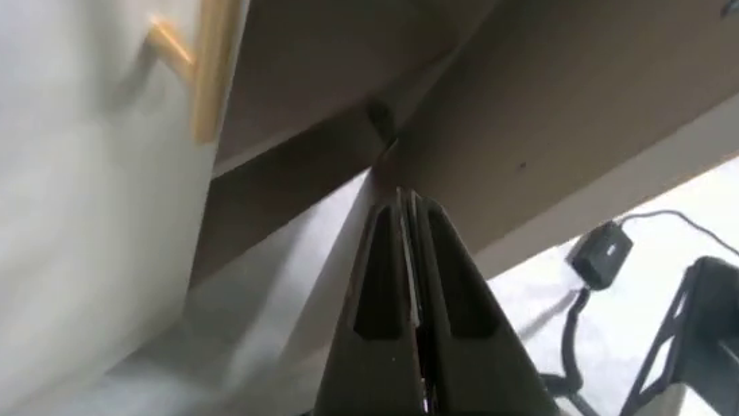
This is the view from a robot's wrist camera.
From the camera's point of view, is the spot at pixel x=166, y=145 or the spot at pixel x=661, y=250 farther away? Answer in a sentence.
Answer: The spot at pixel x=661, y=250 is farther.
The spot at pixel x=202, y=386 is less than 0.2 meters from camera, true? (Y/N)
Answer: N.
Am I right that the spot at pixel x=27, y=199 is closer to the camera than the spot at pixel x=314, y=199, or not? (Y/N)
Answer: Y.
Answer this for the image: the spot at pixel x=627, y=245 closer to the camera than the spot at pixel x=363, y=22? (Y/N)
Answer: N.
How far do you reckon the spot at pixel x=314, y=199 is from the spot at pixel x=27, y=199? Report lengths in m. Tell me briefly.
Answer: About 0.502 meters apart.
